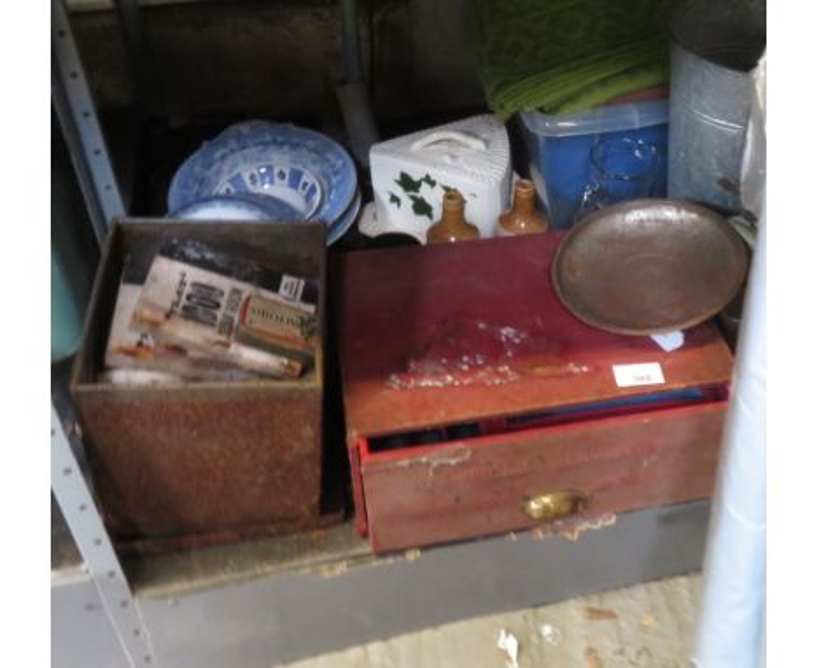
**Give an estimate of the distance between the blue plastic box at <583, 161> and the salt glaze bottle at <522, 214>. Give it in m.**
Roughly 0.12 metres

**How far away does the blue plastic box at <583, 161> sit from the point where this was shot (m)?**
Roughly 1.91 metres

**How much extra distance from the camera does the salt glaze bottle at <522, 214> have compared with the rusty metal box at <203, 420> (m)?**
Roughly 0.33 metres

**How far from the camera would you say the blue and white ceramic plate at <270, 170> is (m)?**
Roughly 1.96 metres

**I'm trying to figure out if pixel <510, 483> or the white ceramic lid at <455, 149> is closer to the camera. Which?**
Pixel <510, 483>

**Tell me which of pixel <289, 69> and pixel <86, 123> is more distant from the lens.**
Pixel <289, 69>

**Compute the depth of the copper bowl at <650, 266> in camera coordinates. Give it in m.**
Roughly 1.70 metres

